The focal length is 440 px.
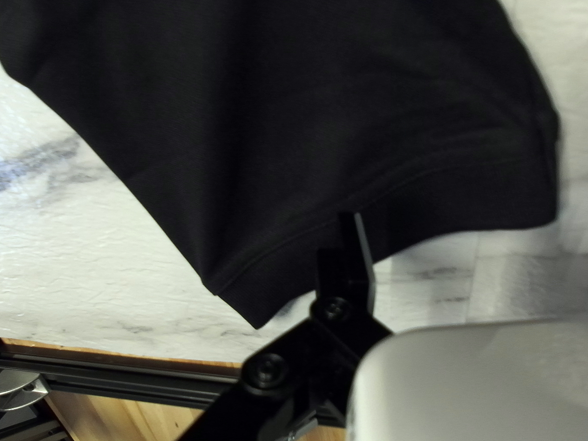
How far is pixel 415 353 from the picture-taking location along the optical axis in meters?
0.07

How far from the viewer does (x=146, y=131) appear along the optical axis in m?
0.18

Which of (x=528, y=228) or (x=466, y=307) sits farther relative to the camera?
(x=466, y=307)

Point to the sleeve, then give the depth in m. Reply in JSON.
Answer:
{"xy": [308, 163], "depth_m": 0.175}

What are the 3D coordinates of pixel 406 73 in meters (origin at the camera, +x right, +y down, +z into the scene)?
(0.037, -0.048, 0.145)

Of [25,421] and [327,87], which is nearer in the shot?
[327,87]

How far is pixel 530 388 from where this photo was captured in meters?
0.07

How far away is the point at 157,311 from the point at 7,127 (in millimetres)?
120

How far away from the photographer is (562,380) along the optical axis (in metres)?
0.07

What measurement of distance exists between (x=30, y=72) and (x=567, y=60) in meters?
0.19

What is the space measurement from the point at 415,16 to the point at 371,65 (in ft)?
0.07

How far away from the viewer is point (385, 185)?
0.17 meters

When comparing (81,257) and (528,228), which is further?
(81,257)

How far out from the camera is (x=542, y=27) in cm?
13.6

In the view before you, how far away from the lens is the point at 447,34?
0.13m

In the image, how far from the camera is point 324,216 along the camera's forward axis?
18.7 cm

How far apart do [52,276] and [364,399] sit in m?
0.24

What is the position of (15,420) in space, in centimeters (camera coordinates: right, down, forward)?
(-21.8, 15.6, 34.7)
